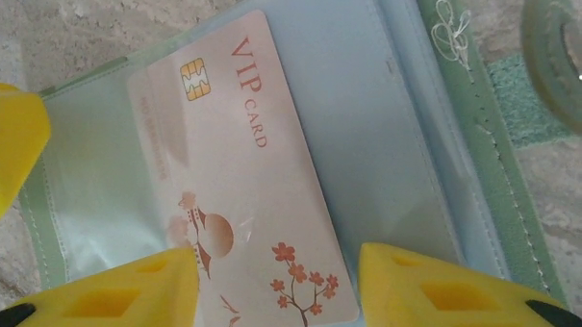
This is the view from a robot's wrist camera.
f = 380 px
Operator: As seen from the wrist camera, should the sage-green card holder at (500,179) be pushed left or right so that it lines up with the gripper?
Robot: Left.
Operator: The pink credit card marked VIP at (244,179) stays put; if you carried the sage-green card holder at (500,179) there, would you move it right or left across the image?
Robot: Left.
